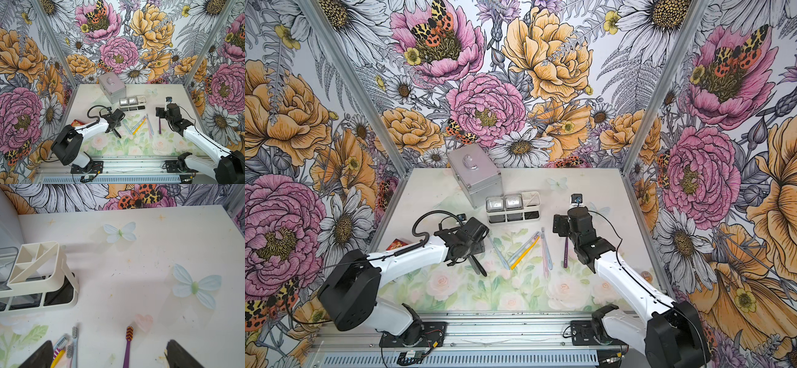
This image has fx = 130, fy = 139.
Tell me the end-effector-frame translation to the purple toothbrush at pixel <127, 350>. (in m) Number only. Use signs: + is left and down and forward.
(-0.032, 0.136, 0.088)
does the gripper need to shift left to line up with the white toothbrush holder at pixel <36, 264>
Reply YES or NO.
YES
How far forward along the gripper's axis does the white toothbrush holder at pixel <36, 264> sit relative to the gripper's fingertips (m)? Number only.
0.132
